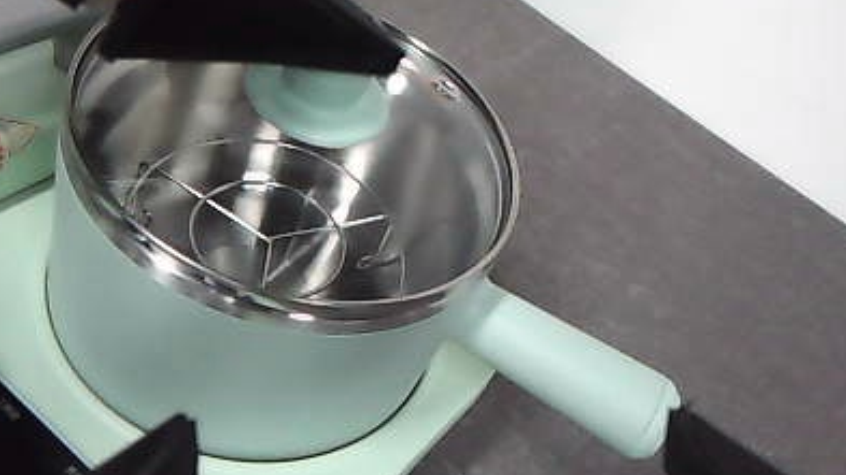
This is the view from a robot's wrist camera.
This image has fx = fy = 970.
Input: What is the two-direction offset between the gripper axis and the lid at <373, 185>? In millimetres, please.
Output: In the end effector's frame, pointing the fingers straight at the lid at <373, 185> calls for a shift of 23 millimetres left and 57 millimetres down.
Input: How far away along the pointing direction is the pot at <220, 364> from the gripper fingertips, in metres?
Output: Roughly 0.157 metres.
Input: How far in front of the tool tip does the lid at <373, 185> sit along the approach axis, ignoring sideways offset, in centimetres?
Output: Approximately 25.8 centimetres.
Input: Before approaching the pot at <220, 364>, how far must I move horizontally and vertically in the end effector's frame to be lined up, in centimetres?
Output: In the gripper's own frame, pointing the fingers straight at the pot at <220, 364> calls for a shift of 6.5 centimetres left and 8.0 centimetres down.
